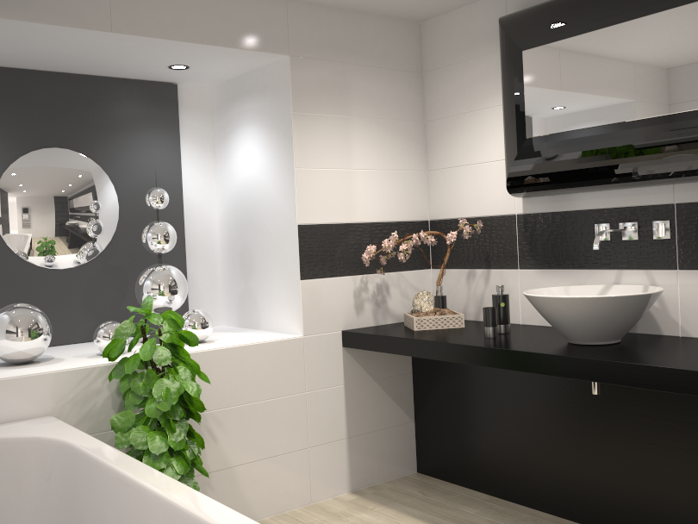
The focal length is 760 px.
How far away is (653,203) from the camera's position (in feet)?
10.6

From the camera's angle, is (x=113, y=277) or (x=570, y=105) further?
(x=113, y=277)

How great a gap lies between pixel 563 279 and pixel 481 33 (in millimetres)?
1361

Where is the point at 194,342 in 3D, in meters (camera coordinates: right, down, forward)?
(-0.63, 0.33, 3.11)

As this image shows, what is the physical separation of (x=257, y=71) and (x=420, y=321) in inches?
61.9

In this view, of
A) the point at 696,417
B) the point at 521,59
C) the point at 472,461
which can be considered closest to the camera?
the point at 696,417

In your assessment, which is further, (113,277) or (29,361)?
(113,277)

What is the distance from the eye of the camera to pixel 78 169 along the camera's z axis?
395 centimetres

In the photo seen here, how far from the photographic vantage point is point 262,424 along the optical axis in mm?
3687

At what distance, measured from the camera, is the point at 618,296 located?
2.87m

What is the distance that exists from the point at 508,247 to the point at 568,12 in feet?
3.94

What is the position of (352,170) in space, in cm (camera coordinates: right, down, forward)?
(2, -48, 402)

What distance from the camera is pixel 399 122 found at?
4.22 meters

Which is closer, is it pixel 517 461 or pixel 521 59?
pixel 521 59

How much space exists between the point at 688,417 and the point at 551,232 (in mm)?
1085

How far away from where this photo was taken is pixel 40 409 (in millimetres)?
3078

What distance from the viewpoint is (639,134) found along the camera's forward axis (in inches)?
118

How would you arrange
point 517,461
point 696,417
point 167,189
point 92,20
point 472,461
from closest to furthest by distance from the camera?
point 696,417
point 92,20
point 517,461
point 472,461
point 167,189

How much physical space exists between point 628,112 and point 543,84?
454 millimetres

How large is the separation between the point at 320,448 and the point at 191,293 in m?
1.18

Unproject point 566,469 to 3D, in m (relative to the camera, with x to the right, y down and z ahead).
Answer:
(0.99, 0.94, 3.46)

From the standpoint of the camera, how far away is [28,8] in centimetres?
305

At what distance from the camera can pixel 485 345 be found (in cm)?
322
